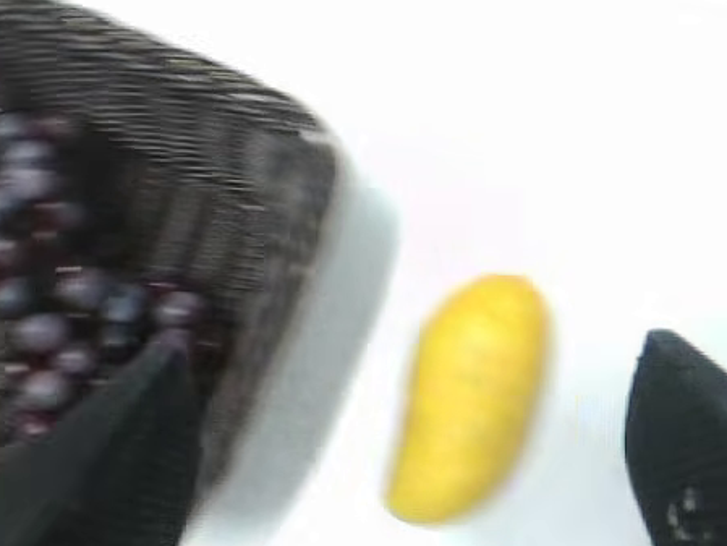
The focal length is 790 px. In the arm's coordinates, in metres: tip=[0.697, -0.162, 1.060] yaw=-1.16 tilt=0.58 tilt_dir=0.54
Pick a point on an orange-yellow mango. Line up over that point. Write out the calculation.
Orange-yellow mango: pixel (471, 392)
Spot straight below the gripper: (451, 370)
Offset right in the image ≈ 0.008 m
Offset up in the image ≈ -0.010 m
Image right, in the arm's axes = (cos(yaw), sin(yaw)) = (cos(-1.16), sin(-1.16)) = (0.399, -0.917)
Image up, in the arm's axes = (-sin(yaw), cos(yaw)) = (0.917, 0.399)
Move = offset right × image right + offset up × image up = 0.008 × (0.399, -0.917) + (-0.010) × (0.917, 0.399) = (-0.006, -0.011) m
New position = tip + move = (0.697, -0.162) + (-0.006, -0.011) = (0.691, -0.173) m
Distance to move = √((-0.006)² + (-0.011)²) = 0.013 m
Lined up already (within 0.02 m)? 0.013 < 0.02, so yes
